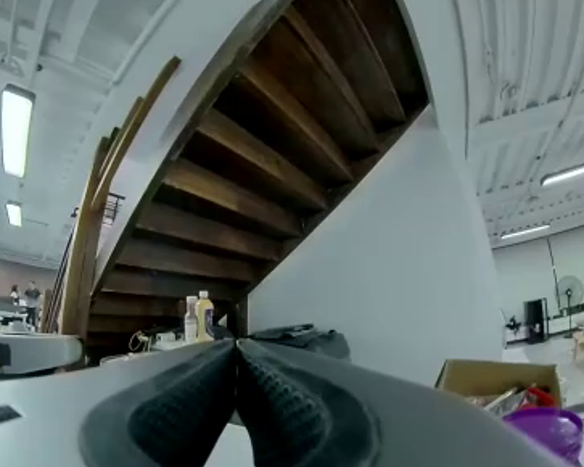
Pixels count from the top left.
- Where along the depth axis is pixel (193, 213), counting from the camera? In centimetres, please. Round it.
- About 133 cm
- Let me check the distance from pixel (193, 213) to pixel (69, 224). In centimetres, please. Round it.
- About 367 cm
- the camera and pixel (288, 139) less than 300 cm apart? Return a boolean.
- True
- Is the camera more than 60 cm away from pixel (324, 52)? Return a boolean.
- True
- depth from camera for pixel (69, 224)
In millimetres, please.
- About 3102 mm
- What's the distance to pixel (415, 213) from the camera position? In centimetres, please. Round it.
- About 159 cm
